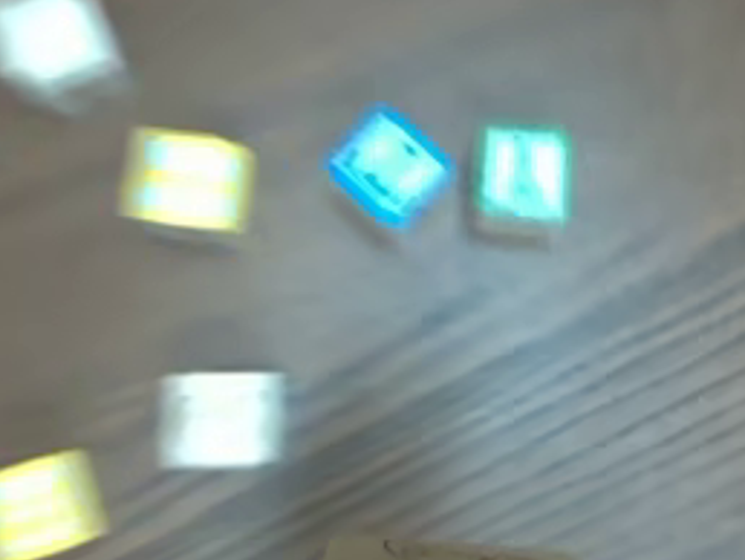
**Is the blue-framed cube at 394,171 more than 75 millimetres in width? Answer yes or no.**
No

